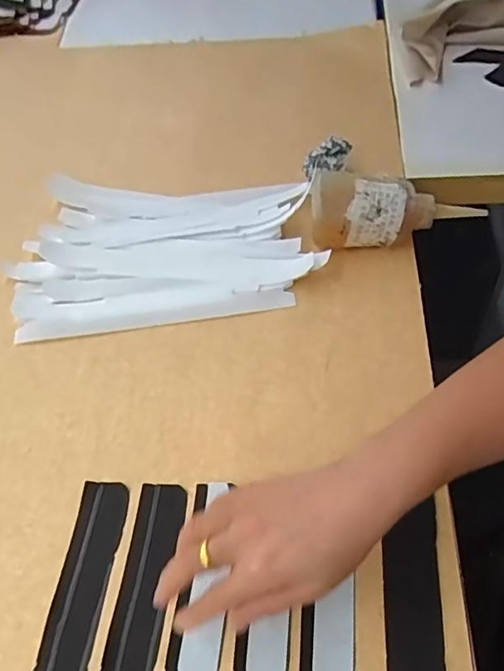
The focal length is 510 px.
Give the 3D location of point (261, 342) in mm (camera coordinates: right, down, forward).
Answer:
(11, 12, 465)

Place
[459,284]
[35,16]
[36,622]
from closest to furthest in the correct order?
[36,622] < [35,16] < [459,284]

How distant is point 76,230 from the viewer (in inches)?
23.21

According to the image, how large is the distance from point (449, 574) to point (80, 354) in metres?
0.366

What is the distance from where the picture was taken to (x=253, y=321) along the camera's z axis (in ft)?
1.583

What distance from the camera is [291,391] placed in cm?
42.7

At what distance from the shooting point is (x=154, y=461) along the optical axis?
40.8cm

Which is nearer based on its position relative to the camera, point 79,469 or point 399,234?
point 79,469

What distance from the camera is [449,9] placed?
26.63 inches

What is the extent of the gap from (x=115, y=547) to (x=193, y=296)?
0.784ft

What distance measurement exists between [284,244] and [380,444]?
27.7 cm

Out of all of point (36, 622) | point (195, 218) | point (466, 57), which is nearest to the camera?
point (36, 622)

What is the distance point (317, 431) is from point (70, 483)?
199 mm

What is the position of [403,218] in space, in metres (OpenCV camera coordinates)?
(0.143, -0.101, 0.482)

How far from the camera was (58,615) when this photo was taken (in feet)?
1.129

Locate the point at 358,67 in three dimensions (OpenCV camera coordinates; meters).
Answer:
(0.153, -0.349, 0.764)

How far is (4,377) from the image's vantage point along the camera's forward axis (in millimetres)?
484

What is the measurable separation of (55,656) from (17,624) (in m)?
0.037

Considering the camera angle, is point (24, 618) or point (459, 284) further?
point (459, 284)

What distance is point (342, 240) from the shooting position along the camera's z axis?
497 mm

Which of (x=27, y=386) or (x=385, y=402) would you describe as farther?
(x=27, y=386)

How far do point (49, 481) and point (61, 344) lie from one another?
5.43 inches

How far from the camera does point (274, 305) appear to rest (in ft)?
1.606
